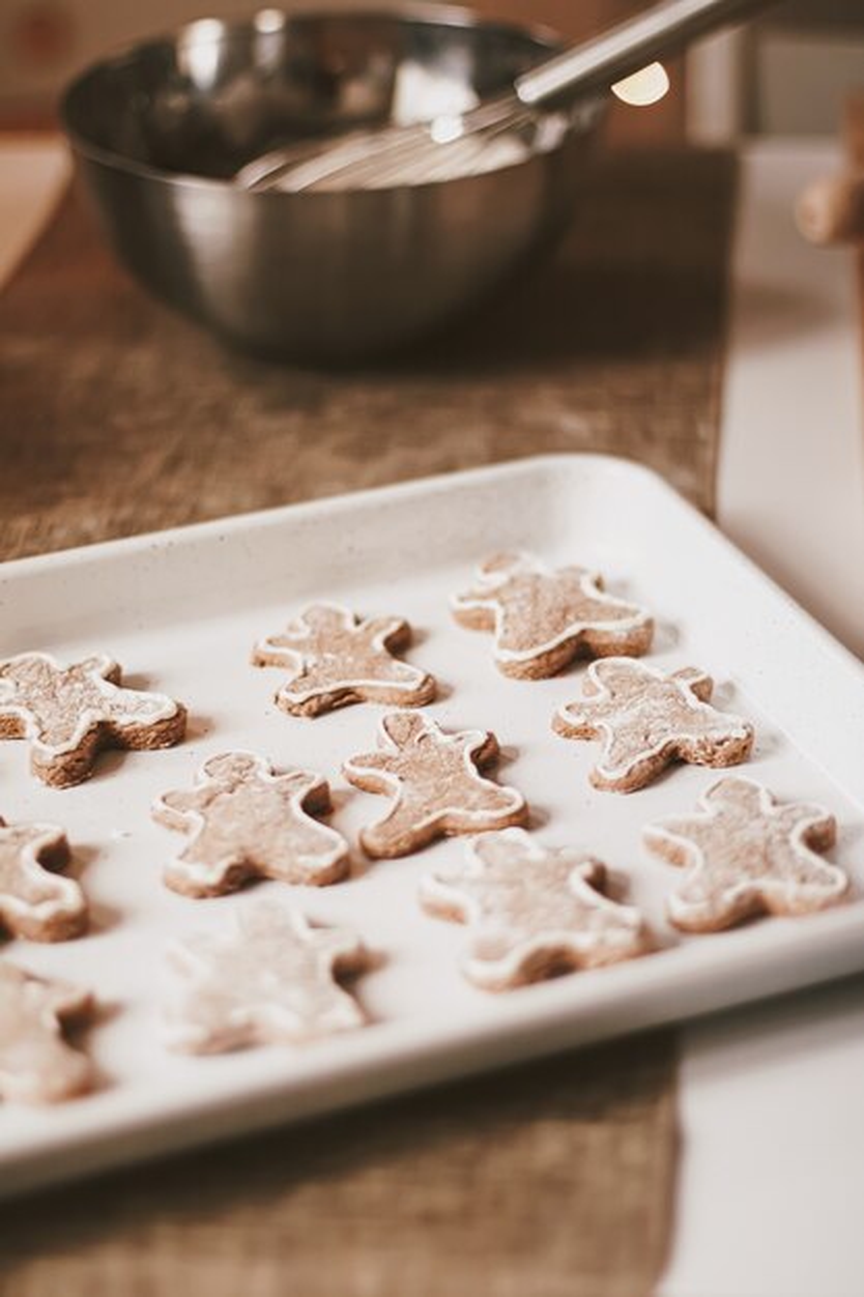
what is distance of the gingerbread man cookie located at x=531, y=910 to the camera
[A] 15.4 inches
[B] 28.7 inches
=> [B]
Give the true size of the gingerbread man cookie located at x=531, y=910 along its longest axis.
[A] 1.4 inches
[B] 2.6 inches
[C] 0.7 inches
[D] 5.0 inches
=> [B]
